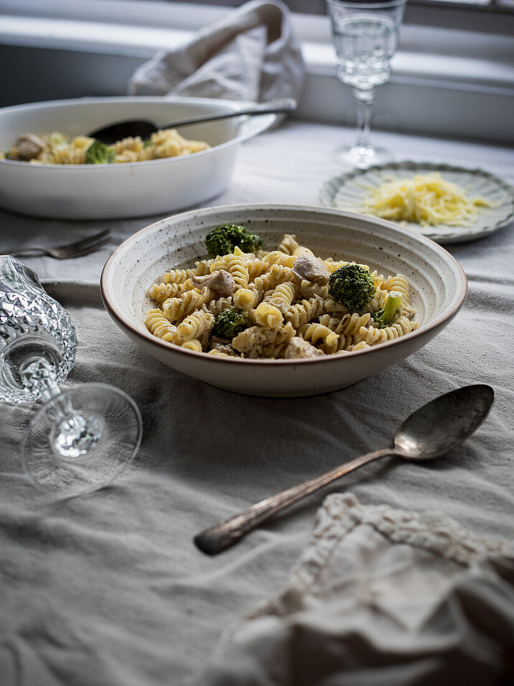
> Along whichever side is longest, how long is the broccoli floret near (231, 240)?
3.7 centimetres.
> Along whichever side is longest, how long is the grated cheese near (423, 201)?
9.9 centimetres.
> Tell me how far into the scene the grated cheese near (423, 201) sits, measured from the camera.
72.2 centimetres.
